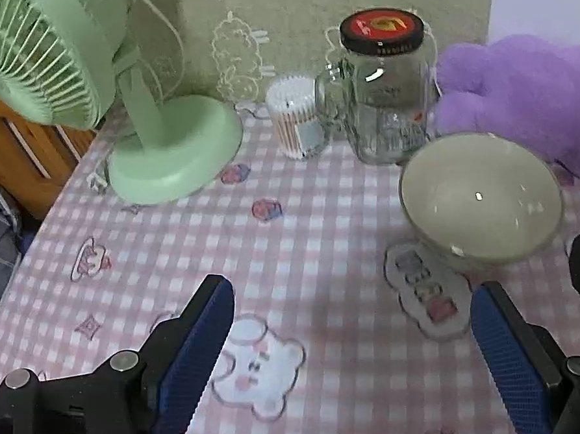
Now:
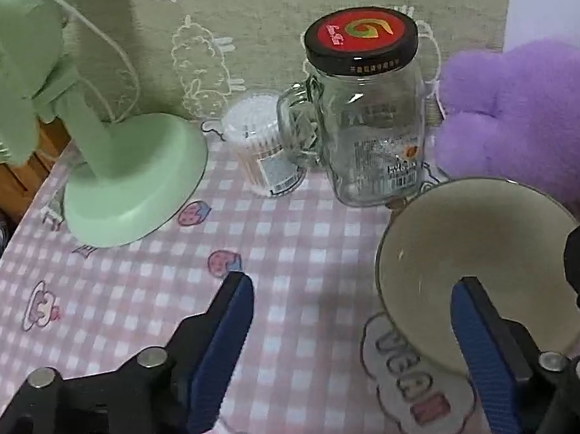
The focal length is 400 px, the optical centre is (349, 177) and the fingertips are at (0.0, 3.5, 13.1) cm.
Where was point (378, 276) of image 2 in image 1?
[395, 212]
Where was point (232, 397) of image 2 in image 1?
[279, 312]
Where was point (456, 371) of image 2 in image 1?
[460, 271]
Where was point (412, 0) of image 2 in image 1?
[415, 4]
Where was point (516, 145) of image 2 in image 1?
[498, 116]
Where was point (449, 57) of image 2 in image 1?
[444, 48]
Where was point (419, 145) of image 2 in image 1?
[423, 115]
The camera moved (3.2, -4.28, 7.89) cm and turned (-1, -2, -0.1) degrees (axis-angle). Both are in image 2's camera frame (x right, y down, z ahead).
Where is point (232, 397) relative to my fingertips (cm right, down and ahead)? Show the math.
Match in image 1: (279, 312)
Lens distortion: too large to triangulate
Depth ≈ 22.5 cm
Right of the camera ≈ -7.7 cm
Down from the camera ≈ 14.5 cm
Offset = (right, down, depth) - fingertips = (-7.7, 14.5, 22.5) - (0.0, 3.5, 13.1) = (-7.7, 11.0, 9.4) cm
If I closed now, would that point be between the fingertips? no
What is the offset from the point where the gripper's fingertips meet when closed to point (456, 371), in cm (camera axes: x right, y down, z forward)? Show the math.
Match in image 1: (460, 271)
Lens distortion: too large to triangulate
Depth ≈ 16.6 cm
Right of the camera ≈ 5.0 cm
Down from the camera ≈ 9.1 cm
Offset = (right, down, depth) - fingertips = (5.0, 9.1, 16.6) - (0.0, 3.5, 13.1) = (5.0, 5.6, 3.5) cm
If I closed now, would that point be between the fingertips? no
